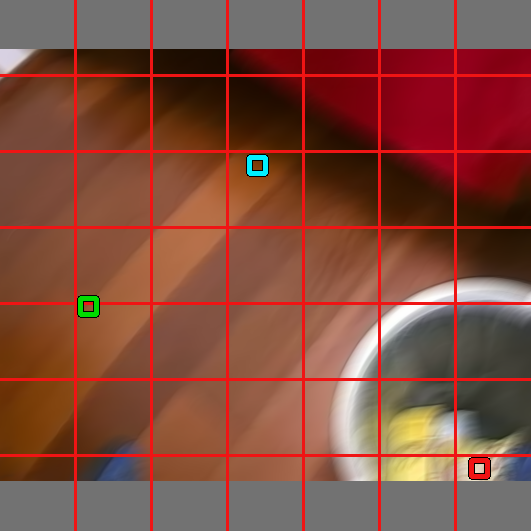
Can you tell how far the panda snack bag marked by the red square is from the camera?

46.9 cm

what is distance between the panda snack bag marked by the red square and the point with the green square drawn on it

67.8 cm

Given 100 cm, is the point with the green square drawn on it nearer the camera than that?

yes

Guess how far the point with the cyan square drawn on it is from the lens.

89.8 cm

